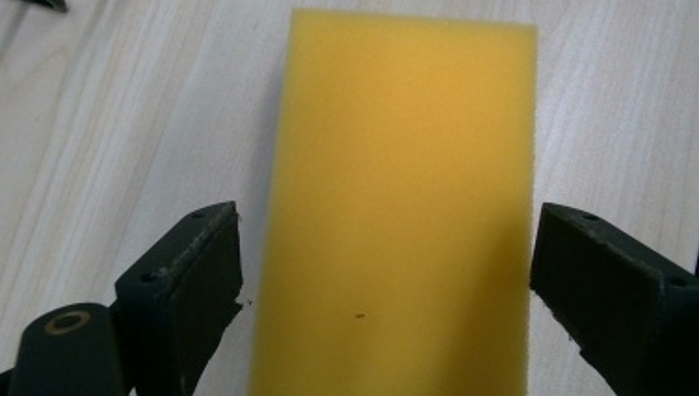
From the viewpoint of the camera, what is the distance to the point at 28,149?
0.144 metres

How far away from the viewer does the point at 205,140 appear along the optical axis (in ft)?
0.472

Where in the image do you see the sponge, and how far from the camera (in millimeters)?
[400,220], 104 millimeters

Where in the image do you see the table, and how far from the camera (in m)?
[125, 136], 0.145 m

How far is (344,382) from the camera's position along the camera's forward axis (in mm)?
99

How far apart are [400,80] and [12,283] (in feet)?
0.480

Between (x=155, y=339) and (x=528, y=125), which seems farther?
(x=528, y=125)

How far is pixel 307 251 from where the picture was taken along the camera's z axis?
4.07 inches

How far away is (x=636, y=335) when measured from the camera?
2.66 inches

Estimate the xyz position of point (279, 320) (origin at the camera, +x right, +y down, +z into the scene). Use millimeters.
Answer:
(-17, 31, 101)

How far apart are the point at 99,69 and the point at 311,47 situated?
90 mm

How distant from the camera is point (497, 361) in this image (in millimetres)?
99

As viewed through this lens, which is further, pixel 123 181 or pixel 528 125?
pixel 123 181

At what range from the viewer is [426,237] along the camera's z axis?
0.338 ft

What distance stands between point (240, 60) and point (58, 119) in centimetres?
6.9

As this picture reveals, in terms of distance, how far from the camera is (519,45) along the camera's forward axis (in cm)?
11.0

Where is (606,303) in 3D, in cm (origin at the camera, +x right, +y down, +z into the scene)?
(4.8, 2.0, 7.4)

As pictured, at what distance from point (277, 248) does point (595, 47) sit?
0.134 meters

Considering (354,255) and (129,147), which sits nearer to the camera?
(354,255)
